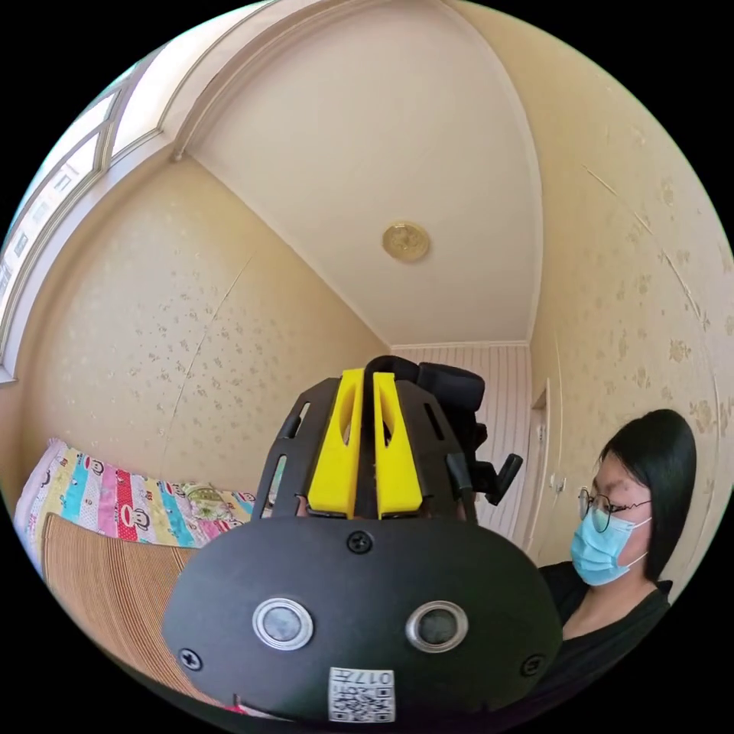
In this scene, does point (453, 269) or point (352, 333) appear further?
point (352, 333)

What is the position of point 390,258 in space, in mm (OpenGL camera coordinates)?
(213, 1185, -2035)

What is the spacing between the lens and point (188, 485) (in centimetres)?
112.3

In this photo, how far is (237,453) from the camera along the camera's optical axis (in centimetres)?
158.2

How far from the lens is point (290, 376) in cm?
209.1

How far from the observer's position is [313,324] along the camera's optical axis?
2.346 m

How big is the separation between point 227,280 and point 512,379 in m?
3.484

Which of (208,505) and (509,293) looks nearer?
(208,505)

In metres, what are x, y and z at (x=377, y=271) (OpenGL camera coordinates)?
(0.085, 1.134, -2.221)

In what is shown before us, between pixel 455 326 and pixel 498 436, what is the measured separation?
157.5 cm

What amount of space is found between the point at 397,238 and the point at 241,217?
5.023ft

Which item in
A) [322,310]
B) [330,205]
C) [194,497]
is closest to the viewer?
[194,497]

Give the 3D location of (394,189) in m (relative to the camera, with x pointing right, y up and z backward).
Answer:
(0.202, 1.477, -1.346)

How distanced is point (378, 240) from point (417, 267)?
0.495 meters

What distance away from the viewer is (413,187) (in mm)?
1301

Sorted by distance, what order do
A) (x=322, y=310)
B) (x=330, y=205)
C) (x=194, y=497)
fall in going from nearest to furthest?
(x=194, y=497), (x=330, y=205), (x=322, y=310)

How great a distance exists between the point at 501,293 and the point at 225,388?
2898 mm

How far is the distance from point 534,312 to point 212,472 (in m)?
3.727

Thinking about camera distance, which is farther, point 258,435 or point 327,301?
point 327,301

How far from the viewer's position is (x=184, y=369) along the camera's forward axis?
1.268m

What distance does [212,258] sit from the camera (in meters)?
1.384

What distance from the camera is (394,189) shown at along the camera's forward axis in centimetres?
134.7

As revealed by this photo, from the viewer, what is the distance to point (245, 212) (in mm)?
1559
